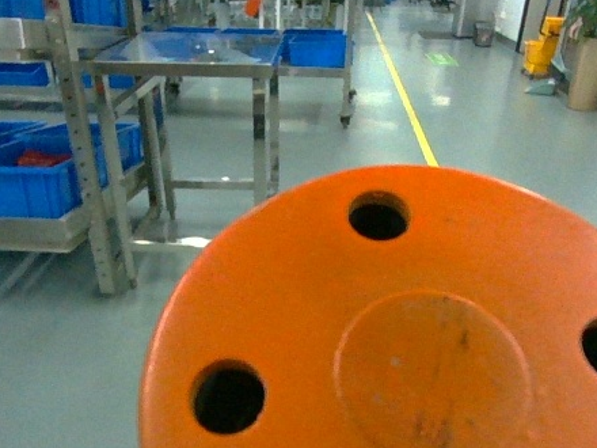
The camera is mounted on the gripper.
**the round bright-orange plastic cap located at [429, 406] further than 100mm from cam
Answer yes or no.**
no

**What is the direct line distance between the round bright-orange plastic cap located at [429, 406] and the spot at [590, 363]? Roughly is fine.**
26mm

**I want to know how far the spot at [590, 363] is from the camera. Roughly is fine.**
75mm

